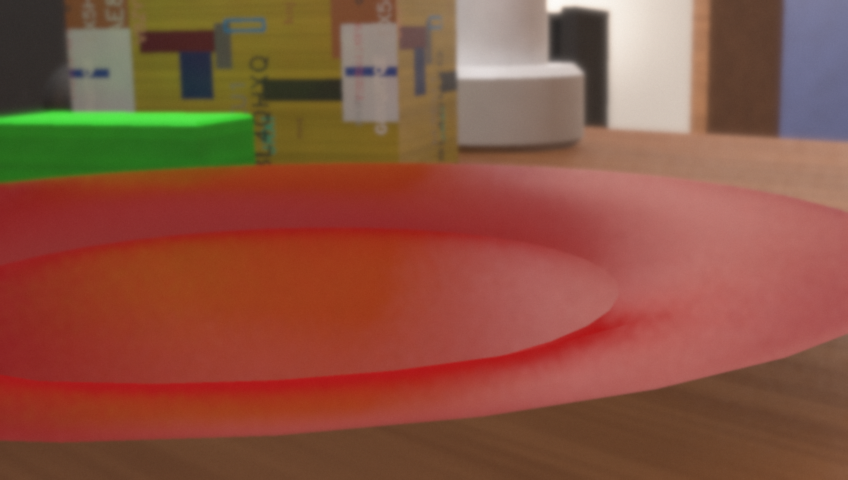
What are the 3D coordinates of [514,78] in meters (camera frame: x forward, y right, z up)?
(0.466, 0.037, 0.065)

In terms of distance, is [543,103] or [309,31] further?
[543,103]

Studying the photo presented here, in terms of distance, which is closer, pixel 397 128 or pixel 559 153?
pixel 397 128

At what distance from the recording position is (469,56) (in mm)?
483

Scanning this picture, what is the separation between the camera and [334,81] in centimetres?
37.2

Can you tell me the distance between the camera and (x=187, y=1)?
38.3 cm

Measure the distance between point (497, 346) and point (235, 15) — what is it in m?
0.24

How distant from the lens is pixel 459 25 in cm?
48.5

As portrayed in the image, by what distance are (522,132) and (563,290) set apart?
0.27 metres

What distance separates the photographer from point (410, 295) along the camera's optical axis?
0.20 m

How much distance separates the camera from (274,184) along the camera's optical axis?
0.30 meters

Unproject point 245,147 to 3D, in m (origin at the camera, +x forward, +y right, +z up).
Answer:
(0.351, -0.054, 0.028)

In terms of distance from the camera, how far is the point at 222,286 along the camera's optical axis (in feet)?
0.70

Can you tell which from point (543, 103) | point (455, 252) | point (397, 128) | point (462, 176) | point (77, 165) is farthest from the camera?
point (543, 103)

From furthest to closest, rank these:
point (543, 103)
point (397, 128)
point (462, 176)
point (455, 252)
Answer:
point (543, 103) → point (397, 128) → point (462, 176) → point (455, 252)

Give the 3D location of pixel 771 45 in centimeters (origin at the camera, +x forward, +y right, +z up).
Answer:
(198.1, 59.8, 33.5)

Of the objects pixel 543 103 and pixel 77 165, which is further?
pixel 543 103

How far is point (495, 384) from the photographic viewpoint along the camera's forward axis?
12.4 cm

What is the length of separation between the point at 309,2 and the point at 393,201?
11.0 centimetres

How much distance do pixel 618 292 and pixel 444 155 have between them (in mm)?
219

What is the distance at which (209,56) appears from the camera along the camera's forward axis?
38.4 centimetres

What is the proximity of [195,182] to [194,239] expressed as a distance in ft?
0.14

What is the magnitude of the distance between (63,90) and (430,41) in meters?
0.21
